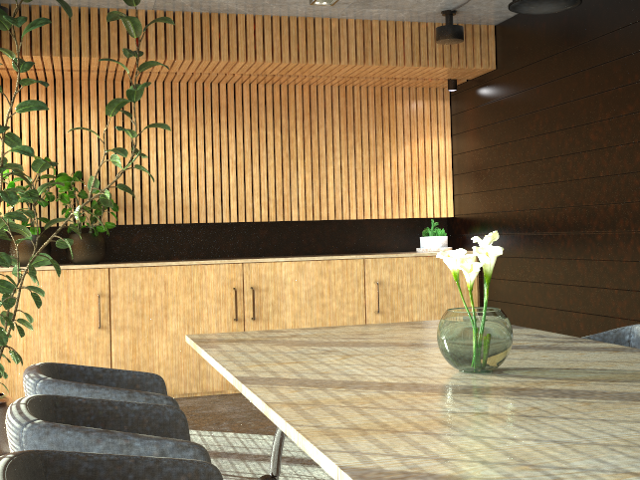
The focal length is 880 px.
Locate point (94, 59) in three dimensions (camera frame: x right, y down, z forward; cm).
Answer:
(-196, -157, 766)

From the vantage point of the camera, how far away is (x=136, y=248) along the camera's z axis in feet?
29.5

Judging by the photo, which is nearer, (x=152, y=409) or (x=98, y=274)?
(x=152, y=409)

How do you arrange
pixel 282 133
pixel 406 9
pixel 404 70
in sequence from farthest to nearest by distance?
pixel 282 133, pixel 404 70, pixel 406 9

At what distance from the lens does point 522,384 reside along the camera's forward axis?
122 inches

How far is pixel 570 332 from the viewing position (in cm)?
743

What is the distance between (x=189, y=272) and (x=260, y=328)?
34.0 inches

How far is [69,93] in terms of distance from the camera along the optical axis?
28.3 feet

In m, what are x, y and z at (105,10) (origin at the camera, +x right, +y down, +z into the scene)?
(-1.86, -1.98, 7.62)

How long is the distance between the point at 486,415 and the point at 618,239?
4510mm

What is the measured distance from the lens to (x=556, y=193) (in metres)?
7.57

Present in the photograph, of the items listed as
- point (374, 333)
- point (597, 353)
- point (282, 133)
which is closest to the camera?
point (597, 353)

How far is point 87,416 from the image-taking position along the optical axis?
3.31 meters

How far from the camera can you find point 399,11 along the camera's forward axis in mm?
7959

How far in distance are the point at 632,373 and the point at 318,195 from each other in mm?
6210

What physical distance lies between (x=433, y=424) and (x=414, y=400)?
37cm

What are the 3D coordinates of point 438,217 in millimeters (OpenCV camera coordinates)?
(1327, -252, 9853)

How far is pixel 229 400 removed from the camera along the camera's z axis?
319 inches

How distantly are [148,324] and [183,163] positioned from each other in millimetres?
1705

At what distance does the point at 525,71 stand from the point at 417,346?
4522mm

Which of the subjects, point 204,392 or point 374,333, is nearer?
point 374,333

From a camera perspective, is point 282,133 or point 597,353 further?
point 282,133

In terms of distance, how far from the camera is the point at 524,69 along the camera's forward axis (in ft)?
26.4
